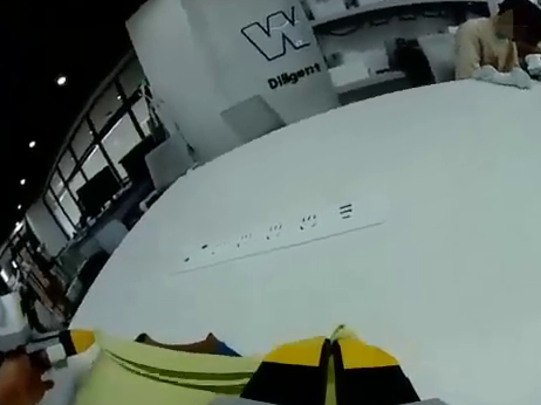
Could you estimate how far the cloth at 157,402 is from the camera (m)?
0.142 m

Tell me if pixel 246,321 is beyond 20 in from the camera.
No

